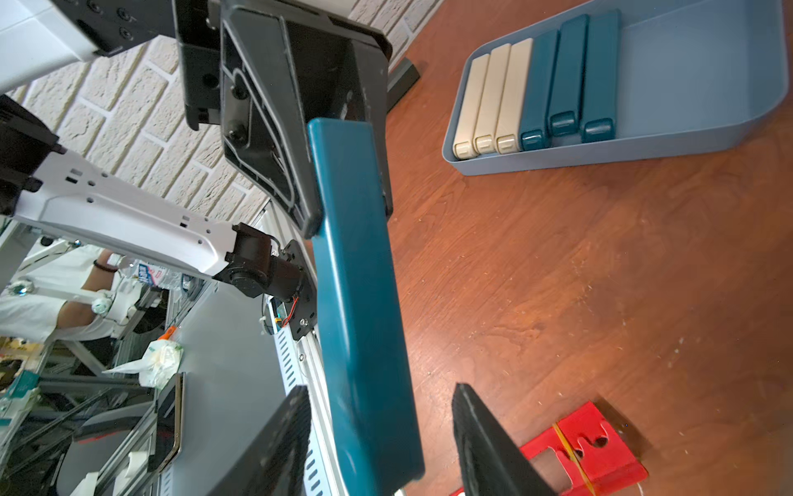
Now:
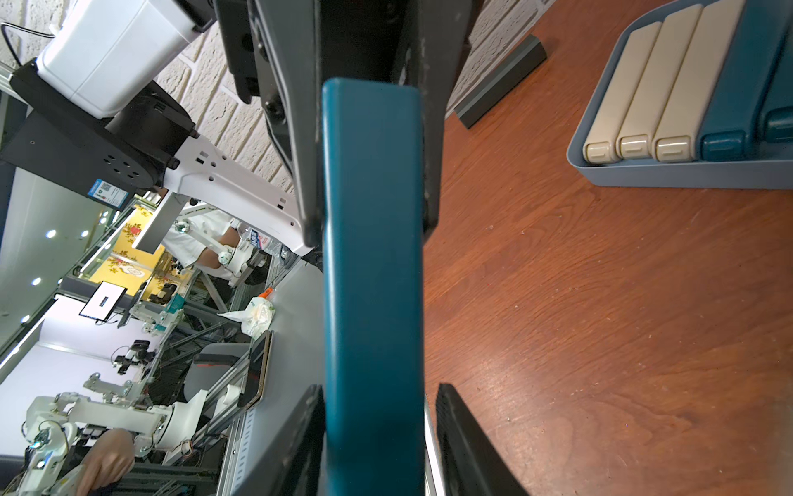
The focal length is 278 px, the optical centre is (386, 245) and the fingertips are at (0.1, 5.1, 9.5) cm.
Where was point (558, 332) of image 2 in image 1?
[455, 292]
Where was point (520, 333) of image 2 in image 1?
[428, 301]
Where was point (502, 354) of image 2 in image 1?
[418, 323]
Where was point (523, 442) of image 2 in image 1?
[442, 386]
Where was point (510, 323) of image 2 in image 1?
[420, 295]
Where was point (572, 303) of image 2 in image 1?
[461, 268]
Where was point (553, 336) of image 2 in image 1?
[451, 296]
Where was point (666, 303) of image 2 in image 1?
[517, 253]
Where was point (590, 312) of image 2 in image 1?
[473, 272]
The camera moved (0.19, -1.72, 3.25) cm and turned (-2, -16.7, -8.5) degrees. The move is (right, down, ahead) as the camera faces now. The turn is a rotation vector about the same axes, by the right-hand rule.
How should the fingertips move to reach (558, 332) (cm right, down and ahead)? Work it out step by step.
Same point in image 1: (455, 292)
Lens distortion: small, but non-square pixels can throw off triangulation
Depth ≈ 26.6 cm
Right of the camera ≈ 16.5 cm
Down from the camera ≈ 7.7 cm
Offset = (right, down, depth) − fingertips = (16.5, 7.7, 26.6) − (0.1, 5.1, 9.5) = (16.4, 2.6, 17.1) cm
Would the fingertips close on that exact spot? no
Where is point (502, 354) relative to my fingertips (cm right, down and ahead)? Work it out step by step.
Same point in image 1: (418, 323)
Lens distortion: small
Without the rotation = (418, 323) rotated by (2, 16.7, 8.5) degrees = (492, 328)
Parallax in y = 328 − 354 = -26 px
Pixels from centre = 328 − 245 = 83 px
Depth = (focal length × move down − pixels from centre × move ahead) / parallax = (278 × (-1.72) − 83 × 3.25) / (-26) = (-478.16 − 269.75) / (-26) = -747.91 / (-26) = 28.8 cm
Right of the camera ≈ 12.0 cm
Down from the camera ≈ 10.5 cm
Offset = (right, down, depth) − fingertips = (12.0, 10.5, 28.8) − (0.1, 5.1, 9.5) = (11.9, 5.4, 19.3) cm
Would the fingertips close on that exact spot? no
